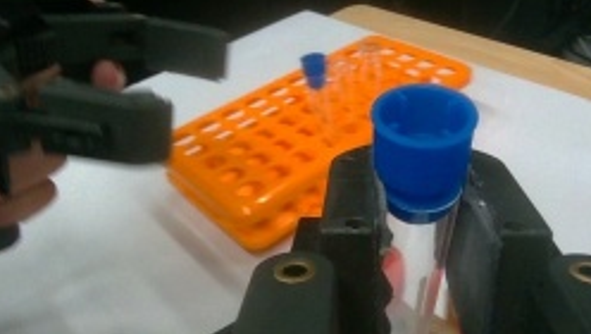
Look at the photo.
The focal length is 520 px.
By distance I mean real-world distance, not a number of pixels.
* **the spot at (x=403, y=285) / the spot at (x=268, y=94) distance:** 36.6 cm
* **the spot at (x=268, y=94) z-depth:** 44.1 cm
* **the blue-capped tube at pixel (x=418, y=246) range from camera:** 8.2 cm
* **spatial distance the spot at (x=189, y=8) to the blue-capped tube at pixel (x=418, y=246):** 128.5 cm
